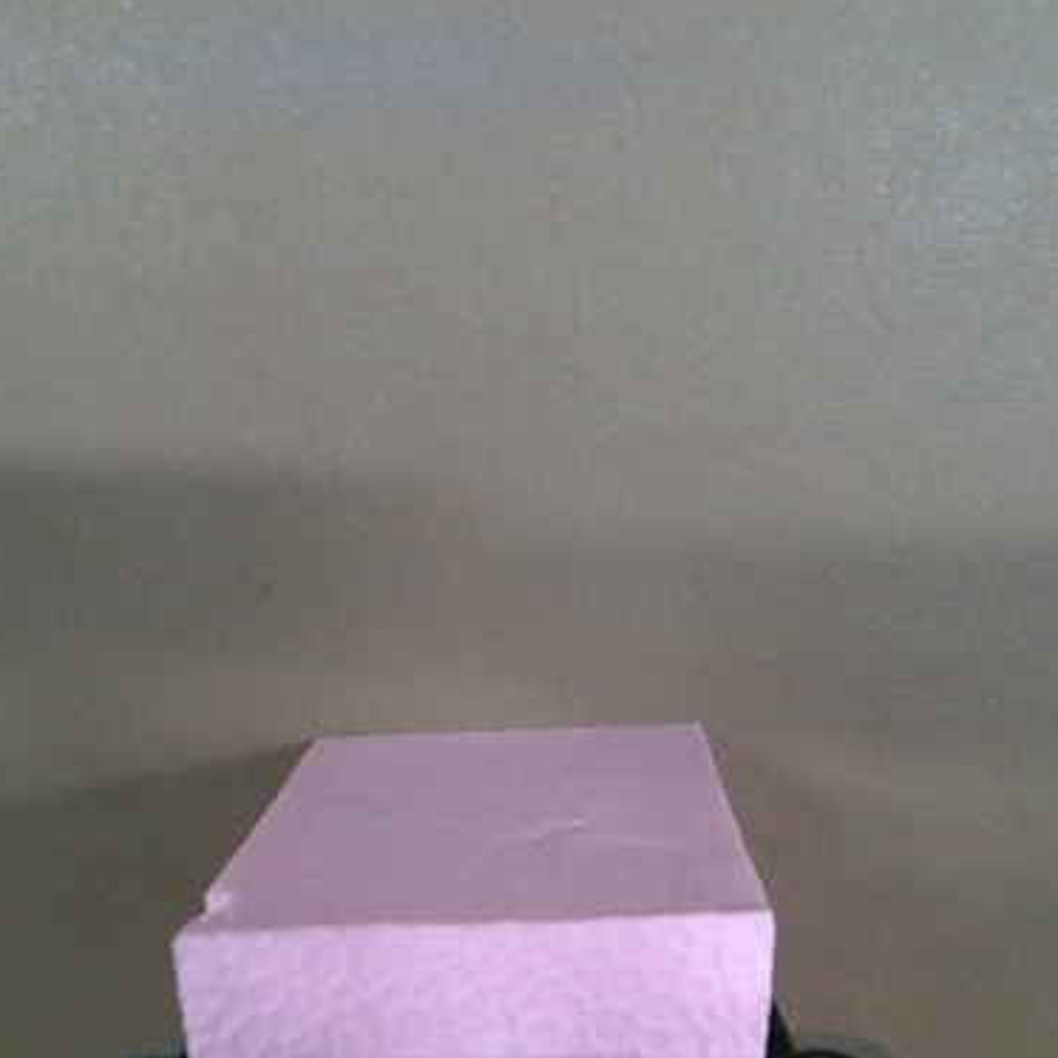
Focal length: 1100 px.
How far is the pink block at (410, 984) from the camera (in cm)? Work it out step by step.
Real span ≈ 5.9 cm
Edge pixels: (180, 984), (770, 984)
Span in pixels = 770 - 180 = 590 px
Depth = focal length * real span / span in pixels = 1100 * 5.9 / 590 = 11.0 cm
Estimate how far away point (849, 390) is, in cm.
16.4
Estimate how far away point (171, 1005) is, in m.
0.182
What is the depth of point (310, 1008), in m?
0.109
